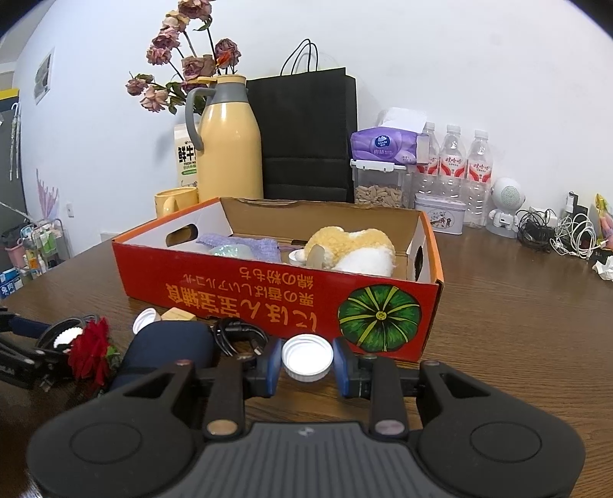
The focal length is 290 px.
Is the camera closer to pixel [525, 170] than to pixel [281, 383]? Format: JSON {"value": false}
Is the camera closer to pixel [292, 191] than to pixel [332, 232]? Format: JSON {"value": false}
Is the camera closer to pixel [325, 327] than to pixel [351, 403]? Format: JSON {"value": false}
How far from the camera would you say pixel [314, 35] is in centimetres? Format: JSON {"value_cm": 53}
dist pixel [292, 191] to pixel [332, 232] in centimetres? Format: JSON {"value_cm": 33}
